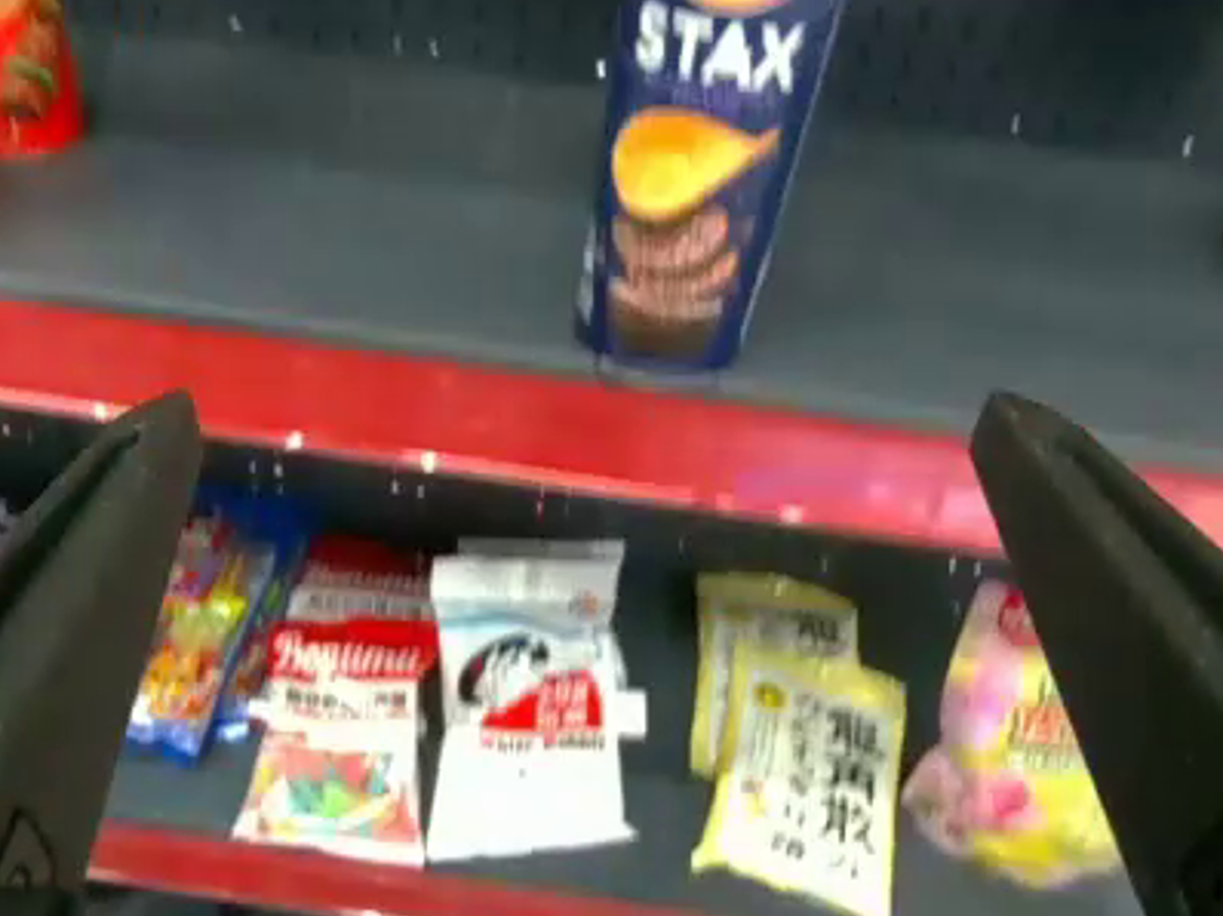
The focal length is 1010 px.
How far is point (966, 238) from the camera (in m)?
0.504
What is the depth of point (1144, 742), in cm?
8.8
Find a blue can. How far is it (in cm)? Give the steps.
Position in the image: (720, 121)
Endpoints: (607, 112), (801, 146)
Span in the image = √((801 − 607)² + (146 − 112)²) = 197 px
Actual span ≈ 6.3 cm
Depth = focal length × actual span / span in the image = 1010 × 6.3 / 197 = 32.3 cm
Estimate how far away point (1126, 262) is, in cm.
50.2
